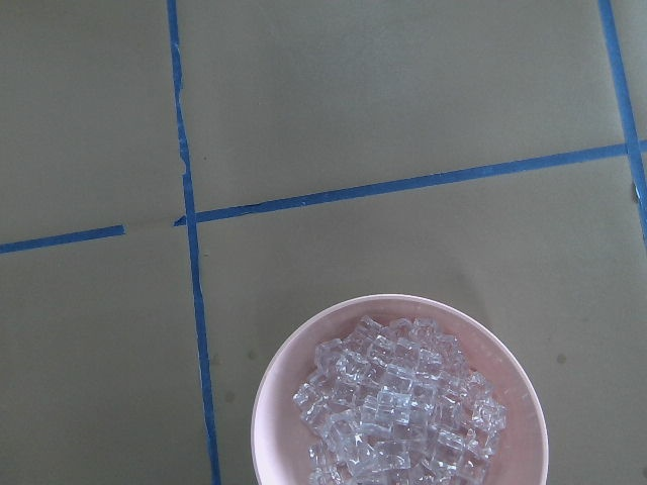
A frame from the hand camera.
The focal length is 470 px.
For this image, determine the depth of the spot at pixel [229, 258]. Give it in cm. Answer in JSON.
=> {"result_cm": 45.2}
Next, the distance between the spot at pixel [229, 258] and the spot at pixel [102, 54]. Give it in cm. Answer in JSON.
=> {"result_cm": 26.0}
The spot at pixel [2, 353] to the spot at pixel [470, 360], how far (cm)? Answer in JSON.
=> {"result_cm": 46.6}
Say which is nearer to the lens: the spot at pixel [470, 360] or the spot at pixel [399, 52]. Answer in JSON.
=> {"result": "spot at pixel [470, 360]"}
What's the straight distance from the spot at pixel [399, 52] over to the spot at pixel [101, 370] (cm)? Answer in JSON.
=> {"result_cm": 42.5}
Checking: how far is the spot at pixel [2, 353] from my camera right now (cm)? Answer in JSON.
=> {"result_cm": 48.4}
